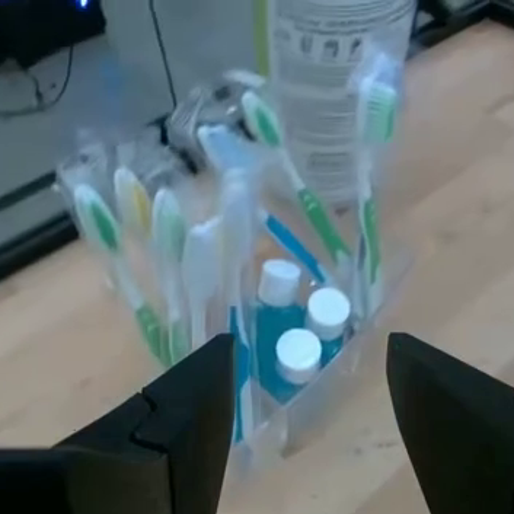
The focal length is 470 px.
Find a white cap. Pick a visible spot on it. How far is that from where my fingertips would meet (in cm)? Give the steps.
Where the fingertips would meet: at (309, 349), depth: about 11.0 cm
White cap: at (299, 344), depth: about 23.7 cm
Forward = object depth - fingertip depth = 23.7 - 11.0 = 12.7 cm
Right of the fingertips: about 0.7 cm
Down from the fingertips: about 2.0 cm
Straight-line distance = sqrt(forward^2 + right^2 + down^2) = sqrt(12.7^2 + 0.7^2 + 2.0^2) = 12.9 cm
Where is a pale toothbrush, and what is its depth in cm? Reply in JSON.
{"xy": [259, 115], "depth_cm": 23.0}
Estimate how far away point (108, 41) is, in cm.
220.9
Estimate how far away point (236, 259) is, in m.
0.190
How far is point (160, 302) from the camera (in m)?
0.219
